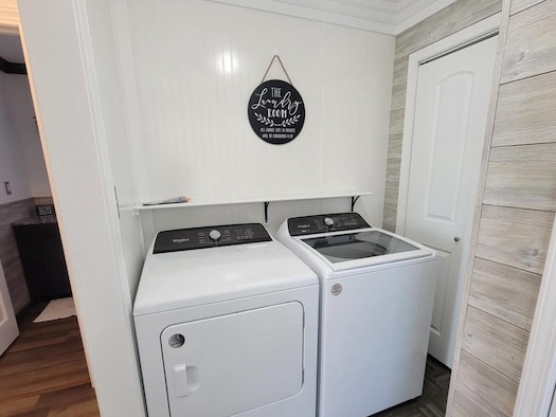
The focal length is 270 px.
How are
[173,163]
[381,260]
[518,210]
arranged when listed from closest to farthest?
1. [518,210]
2. [381,260]
3. [173,163]

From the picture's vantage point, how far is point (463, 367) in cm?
103

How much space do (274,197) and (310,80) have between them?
855 millimetres

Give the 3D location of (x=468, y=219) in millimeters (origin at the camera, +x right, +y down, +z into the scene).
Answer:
(1186, 74, 1668)

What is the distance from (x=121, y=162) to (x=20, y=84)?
9.37ft

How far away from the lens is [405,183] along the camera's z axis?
6.94 feet

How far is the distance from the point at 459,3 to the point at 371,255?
5.12 ft

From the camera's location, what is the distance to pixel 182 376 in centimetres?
108

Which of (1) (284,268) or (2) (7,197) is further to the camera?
(2) (7,197)

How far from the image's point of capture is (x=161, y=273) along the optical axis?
49.9 inches

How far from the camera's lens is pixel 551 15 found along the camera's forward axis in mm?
758

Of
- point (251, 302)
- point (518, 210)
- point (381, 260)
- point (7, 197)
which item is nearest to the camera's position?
point (518, 210)

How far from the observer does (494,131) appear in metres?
0.90

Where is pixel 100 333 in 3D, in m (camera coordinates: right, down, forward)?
(-0.61, 0.44, 0.93)

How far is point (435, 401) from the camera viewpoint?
64.1 inches

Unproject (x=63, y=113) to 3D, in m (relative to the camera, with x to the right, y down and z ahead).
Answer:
(-0.61, -0.27, 0.81)

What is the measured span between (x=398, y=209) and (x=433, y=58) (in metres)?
1.06

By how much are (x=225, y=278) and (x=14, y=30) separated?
5.63ft

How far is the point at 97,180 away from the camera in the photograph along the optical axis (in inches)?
33.6

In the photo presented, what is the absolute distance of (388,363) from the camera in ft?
4.76

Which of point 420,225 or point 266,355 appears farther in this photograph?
point 420,225

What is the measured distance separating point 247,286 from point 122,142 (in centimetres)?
97

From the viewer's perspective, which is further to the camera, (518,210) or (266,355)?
(266,355)
